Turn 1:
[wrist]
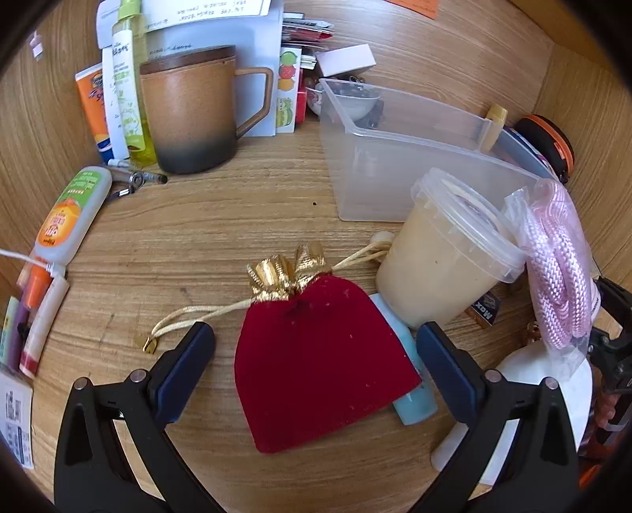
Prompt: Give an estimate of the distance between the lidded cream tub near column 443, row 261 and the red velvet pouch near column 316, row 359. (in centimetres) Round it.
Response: They're about 7 centimeters apart.

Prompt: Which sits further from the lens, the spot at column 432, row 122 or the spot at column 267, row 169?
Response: The spot at column 432, row 122 is deeper.

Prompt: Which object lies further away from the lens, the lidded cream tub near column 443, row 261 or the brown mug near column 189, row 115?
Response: The brown mug lies farther out.

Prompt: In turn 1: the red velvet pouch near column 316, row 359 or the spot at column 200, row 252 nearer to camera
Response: The red velvet pouch near column 316, row 359 is closer.

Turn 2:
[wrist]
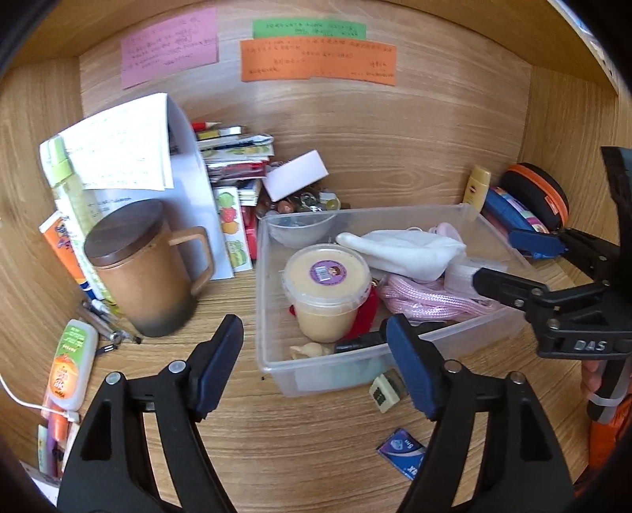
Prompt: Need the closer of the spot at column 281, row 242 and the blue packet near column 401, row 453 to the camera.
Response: The blue packet near column 401, row 453 is in front.

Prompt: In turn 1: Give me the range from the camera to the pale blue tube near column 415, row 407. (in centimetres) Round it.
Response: The depth is 9 centimeters.

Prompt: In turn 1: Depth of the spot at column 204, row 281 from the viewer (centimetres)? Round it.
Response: The spot at column 204, row 281 sits about 13 centimeters away.

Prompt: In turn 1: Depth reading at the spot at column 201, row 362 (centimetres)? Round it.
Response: It's 9 centimeters away.

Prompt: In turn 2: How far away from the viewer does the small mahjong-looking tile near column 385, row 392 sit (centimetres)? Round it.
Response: The depth is 14 centimeters.

